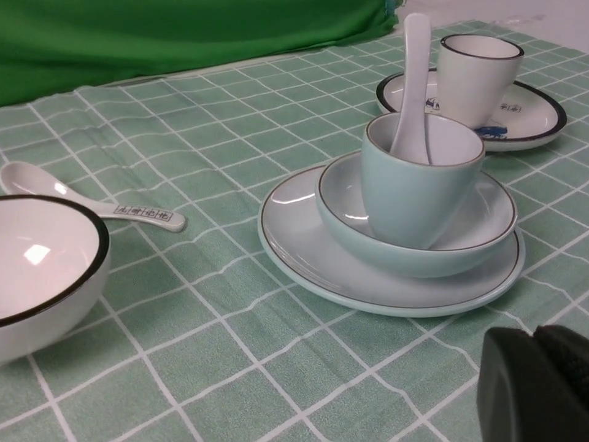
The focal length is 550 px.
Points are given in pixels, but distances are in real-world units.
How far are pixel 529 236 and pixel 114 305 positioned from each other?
0.969 feet

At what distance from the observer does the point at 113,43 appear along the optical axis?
0.594 m

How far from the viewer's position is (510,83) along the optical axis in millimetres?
515

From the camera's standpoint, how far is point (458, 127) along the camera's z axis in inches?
13.81

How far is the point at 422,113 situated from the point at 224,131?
231 millimetres

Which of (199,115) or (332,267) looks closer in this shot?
(332,267)

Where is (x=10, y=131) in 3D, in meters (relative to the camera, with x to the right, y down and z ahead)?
(-0.252, -0.080, 0.506)

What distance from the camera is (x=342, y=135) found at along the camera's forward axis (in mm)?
540

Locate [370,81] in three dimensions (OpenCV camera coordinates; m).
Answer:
(0.092, -0.167, 0.664)

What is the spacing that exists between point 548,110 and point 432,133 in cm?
27.0

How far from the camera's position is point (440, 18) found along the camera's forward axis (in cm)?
92.8

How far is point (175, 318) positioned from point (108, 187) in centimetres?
15.8

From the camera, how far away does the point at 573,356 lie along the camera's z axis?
0.097m

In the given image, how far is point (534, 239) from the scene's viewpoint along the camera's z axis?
0.408 meters

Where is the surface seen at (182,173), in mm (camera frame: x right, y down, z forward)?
(-92, -39, 459)

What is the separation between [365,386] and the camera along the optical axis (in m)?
0.289

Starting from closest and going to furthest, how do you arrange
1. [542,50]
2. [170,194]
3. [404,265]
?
[404,265] < [170,194] < [542,50]

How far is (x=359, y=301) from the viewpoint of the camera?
1.034ft

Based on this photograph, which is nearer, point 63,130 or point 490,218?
point 490,218

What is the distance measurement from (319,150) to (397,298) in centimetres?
21.1

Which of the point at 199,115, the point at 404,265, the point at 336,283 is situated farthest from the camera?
the point at 199,115

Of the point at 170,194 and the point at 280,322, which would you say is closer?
the point at 280,322

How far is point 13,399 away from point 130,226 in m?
0.149
